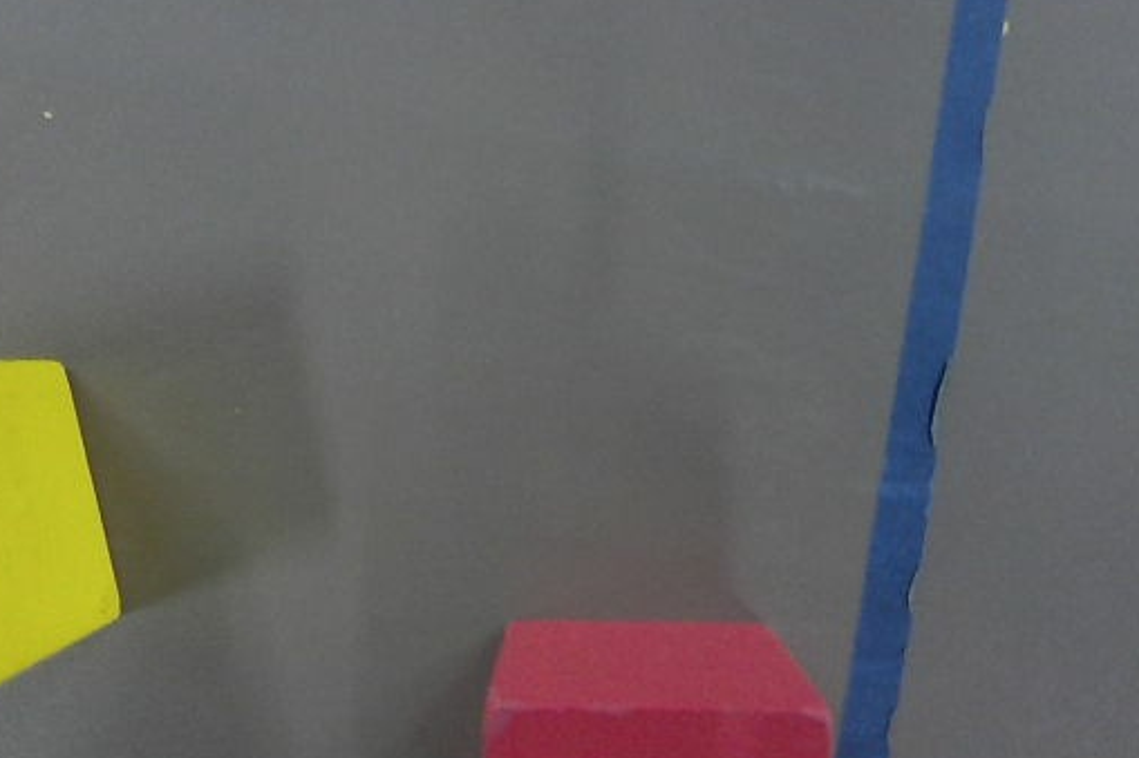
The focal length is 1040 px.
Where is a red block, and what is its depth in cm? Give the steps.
Position in the image: (643, 741)
Endpoints: (486, 742), (831, 742)
Size in pixels = 831 − 486 = 345 px
True size ≈ 4.9 cm
Depth = focal length × true size ÷ size in pixels = 1040 × 4.9 ÷ 345 = 14.8 cm
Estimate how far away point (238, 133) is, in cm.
20.0
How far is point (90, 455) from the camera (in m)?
0.20
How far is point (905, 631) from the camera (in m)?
0.20
